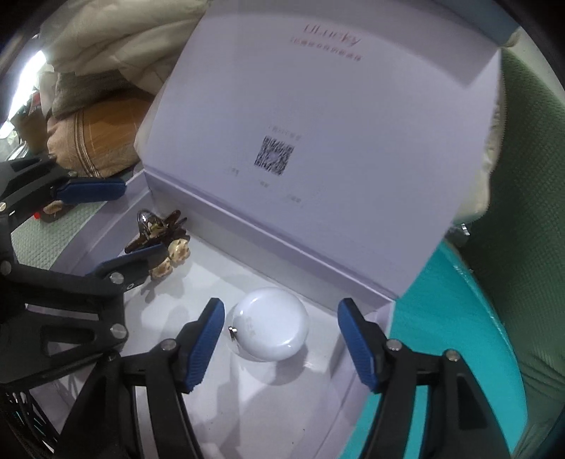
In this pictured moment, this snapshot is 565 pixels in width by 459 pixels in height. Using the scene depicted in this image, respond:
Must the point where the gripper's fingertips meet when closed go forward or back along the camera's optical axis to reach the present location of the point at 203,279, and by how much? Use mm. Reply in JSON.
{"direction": "forward", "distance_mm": 36}

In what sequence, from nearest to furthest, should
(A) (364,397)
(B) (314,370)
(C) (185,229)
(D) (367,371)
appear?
1. (D) (367,371)
2. (A) (364,397)
3. (B) (314,370)
4. (C) (185,229)

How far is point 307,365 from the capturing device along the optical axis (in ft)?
0.47

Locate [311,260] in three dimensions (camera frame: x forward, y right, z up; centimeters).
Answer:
(13.1, 1.9, -1.0)

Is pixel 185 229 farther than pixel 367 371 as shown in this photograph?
Yes

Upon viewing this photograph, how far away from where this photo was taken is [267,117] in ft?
0.36

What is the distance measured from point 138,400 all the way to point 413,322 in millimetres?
252

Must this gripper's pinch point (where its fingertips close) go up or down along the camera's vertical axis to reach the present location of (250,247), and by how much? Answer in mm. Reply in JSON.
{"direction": "up", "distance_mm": 34}

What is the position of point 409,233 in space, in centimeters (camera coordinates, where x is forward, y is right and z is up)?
(10.7, 7.2, 0.6)

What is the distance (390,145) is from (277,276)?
0.12 metres

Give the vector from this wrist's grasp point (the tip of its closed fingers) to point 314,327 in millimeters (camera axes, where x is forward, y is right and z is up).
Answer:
(30, 26, -29)

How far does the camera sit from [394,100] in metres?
0.09

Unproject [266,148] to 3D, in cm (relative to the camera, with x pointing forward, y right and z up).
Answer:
(11.6, -0.8, 5.5)

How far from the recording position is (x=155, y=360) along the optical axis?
6.3 centimetres

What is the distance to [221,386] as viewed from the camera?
4.96 inches

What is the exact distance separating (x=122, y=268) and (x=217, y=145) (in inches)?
3.63

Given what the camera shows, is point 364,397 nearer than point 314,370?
Yes

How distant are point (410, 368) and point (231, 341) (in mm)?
123

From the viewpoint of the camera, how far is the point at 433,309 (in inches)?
7.36

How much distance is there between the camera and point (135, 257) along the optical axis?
102 millimetres

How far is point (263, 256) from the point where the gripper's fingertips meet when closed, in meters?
0.04

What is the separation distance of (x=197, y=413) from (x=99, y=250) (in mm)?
149

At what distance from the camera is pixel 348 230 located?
118 mm

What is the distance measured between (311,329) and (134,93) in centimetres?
34.5

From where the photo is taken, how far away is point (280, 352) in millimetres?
118

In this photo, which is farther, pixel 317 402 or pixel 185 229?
pixel 185 229

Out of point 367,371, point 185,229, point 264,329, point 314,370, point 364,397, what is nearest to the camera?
point 367,371
